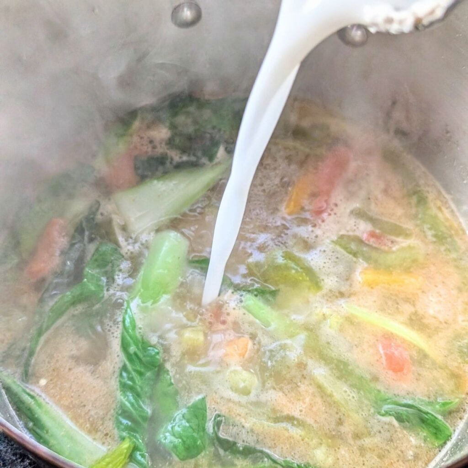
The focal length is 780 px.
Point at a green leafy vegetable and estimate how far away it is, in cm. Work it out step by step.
Location: (358, 379)
Endpoints: (244, 300), (449, 435)
Span in pixels = √((449 - 244)² + (435 - 300)²) = 245 px
Actual span ≈ 11.9 cm
Distance from the camera = focal length × actual span / span in pixels = 780 × 11.9 / 245 = 37.9 cm
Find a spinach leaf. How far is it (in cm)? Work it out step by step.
Location: (78, 294)
Endpoints: (23, 375), (117, 248)
Span in pixels = √((117 - 23)² + (375 - 248)²) = 158 px
Actual span ≈ 8.1 cm
Distance from the camera = focal length × actual span / span in pixels = 780 × 8.1 / 158 = 40.0 cm
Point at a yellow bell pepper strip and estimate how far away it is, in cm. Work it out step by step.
Location: (389, 278)
Endpoints: (358, 276), (422, 281)
Span in pixels = √((422 - 358)² + (281 - 276)²) = 64 px
Actual span ≈ 3.4 cm
Distance from the camera = focal length × actual span / span in pixels = 780 × 3.4 / 64 = 41.4 cm
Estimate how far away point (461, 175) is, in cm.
44.0
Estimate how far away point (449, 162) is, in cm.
44.4
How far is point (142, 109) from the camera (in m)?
0.451
